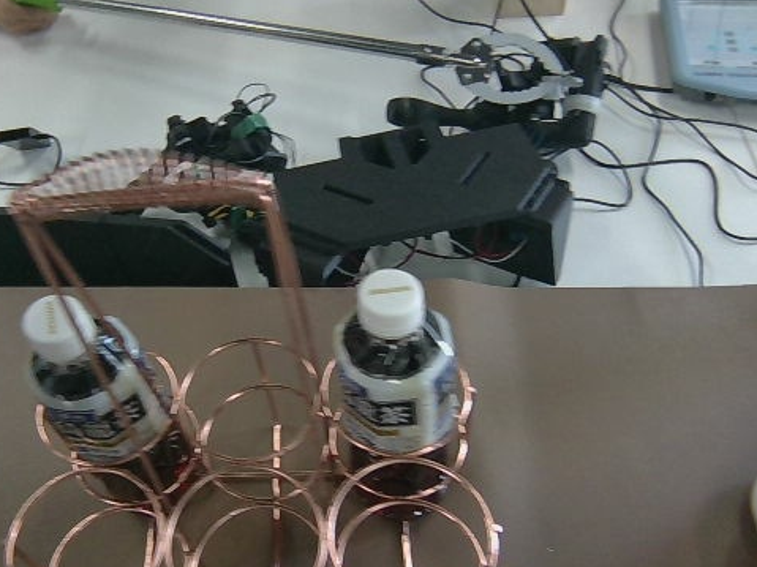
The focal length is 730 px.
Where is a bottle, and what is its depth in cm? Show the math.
Pixel: (79, 411)
Edge pixels: (49, 423), (149, 369)
Size in pixels = √((149 − 49)² + (423 − 369)²) = 114 px
True size ≈ 5.8 cm
Depth = focal length × true size ÷ size in pixels = 730 × 5.8 ÷ 114 = 37.1 cm
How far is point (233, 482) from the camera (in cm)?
53.2
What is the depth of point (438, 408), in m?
0.38
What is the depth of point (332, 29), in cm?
107.3
